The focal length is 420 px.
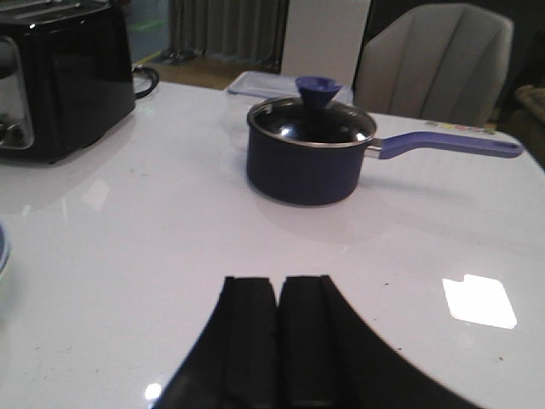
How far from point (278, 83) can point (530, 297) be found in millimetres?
474

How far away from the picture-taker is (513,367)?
35.7 centimetres

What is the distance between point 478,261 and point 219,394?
484mm

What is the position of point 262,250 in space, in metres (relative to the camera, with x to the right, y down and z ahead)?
(-0.008, 0.061, 0.460)

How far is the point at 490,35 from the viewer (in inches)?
52.23

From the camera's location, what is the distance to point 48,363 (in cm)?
31.7

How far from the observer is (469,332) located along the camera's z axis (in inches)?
15.25

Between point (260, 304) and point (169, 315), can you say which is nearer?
point (260, 304)

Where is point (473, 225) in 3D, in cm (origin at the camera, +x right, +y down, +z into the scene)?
(26.4, 4.0, 54.9)

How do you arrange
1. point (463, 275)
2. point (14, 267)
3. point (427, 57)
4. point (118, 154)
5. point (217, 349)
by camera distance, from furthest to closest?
point (427, 57)
point (118, 154)
point (463, 275)
point (14, 267)
point (217, 349)

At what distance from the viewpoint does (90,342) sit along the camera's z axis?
33.7cm

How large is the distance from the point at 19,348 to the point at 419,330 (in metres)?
0.33

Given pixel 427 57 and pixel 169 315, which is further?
pixel 427 57

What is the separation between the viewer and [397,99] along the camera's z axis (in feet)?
5.13

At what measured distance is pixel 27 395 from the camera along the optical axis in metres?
0.29

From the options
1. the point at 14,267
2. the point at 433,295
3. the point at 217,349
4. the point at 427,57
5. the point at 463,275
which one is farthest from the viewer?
the point at 427,57

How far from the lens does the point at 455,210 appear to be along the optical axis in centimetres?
57.6

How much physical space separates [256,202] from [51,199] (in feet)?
0.80

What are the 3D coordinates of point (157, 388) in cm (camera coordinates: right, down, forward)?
(-8.2, 14.1, 30.9)

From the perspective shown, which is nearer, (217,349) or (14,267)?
(217,349)

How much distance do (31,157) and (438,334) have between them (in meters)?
0.52

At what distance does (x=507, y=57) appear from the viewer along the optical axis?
128.7 cm

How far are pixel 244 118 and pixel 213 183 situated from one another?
25.3cm
